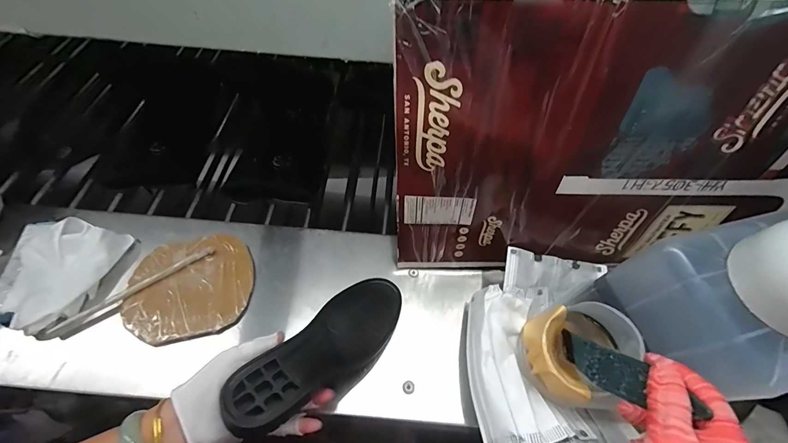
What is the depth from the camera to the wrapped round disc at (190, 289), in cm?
45.9
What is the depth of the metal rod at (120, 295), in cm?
44.4
